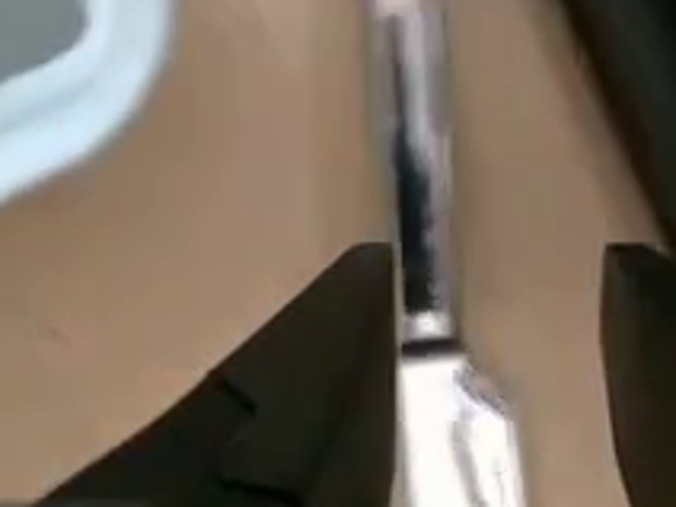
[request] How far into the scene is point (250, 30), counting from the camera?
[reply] About 16.6 cm.
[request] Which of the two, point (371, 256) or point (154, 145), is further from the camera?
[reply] Looks like point (154, 145).
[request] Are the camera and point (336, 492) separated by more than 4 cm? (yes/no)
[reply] Yes
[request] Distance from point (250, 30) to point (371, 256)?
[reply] They're about 7.6 cm apart.
